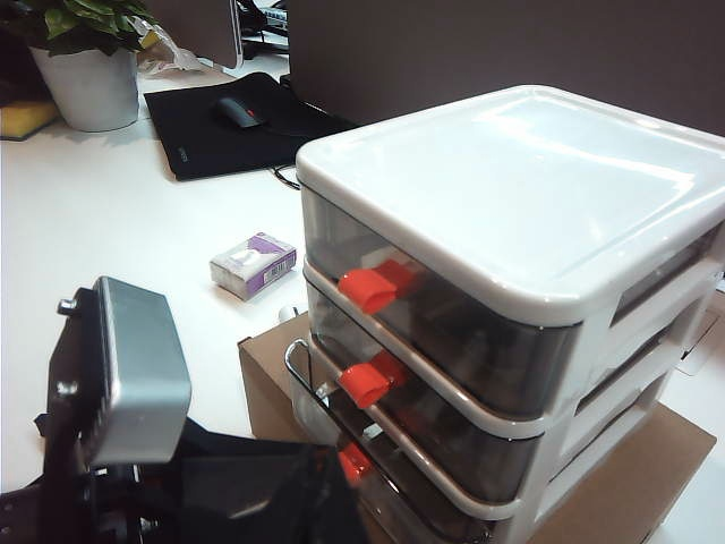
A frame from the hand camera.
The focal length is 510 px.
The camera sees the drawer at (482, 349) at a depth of 7 inches.
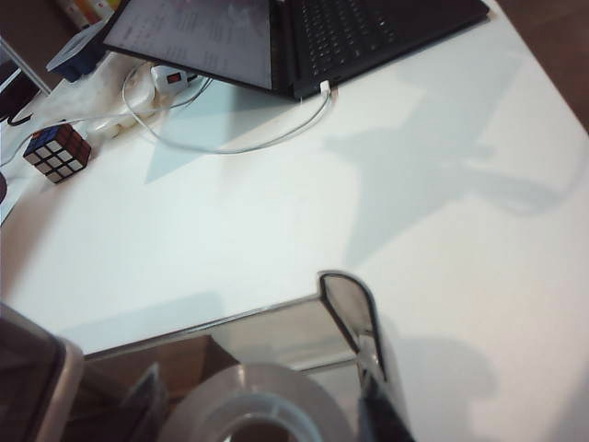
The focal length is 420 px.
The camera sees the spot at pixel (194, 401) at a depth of 4 inches.
